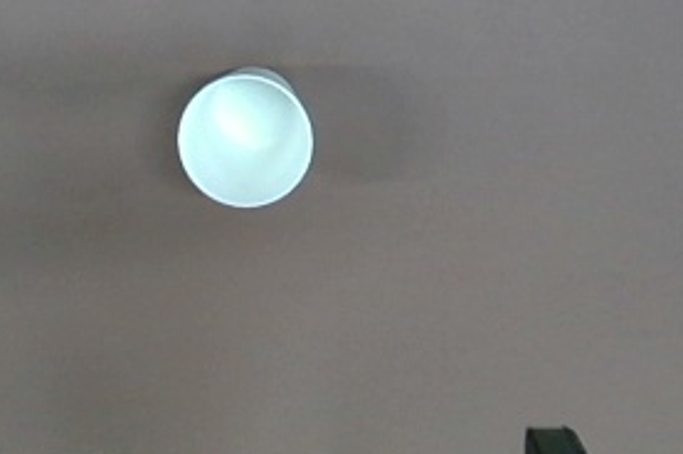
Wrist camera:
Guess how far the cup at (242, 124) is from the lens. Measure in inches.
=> Looks like 23.0 inches.
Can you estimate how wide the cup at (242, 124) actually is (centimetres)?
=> Just about 7.7 centimetres.
